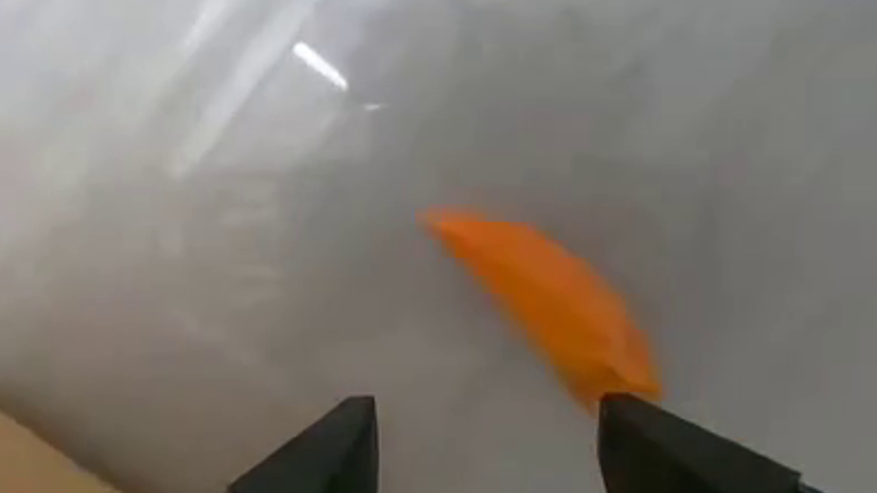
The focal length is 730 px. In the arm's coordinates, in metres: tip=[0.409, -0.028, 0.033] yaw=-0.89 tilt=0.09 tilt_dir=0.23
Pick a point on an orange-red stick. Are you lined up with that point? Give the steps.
Orange-red stick: at (548, 303)
Where the gripper would land: (462, 360)
Gap right in the image: about 0.014 m
Gap up in the image: about 0.014 m
Image right, in the arm's axes = (cos(yaw), sin(yaw)) = (cos(-0.89), sin(-0.89)) = (0.629, -0.777)
Image up, in the arm's axes = (-sin(yaw), cos(yaw)) = (0.777, 0.629)
Move = gap right * image right + gap up * image up = 0.014 * (0.629, -0.777) + 0.014 * (0.777, 0.629) = (0.020, -0.002) m
New position = tip + move = (0.409, -0.028) + (0.020, -0.002) = (0.429, -0.030) m
Distance to move = sqrt(0.020^2 + (-0.002)^2) = 0.02010 m
Lined up (within 0.02 m)? 0.02010 >= 0.02, so no
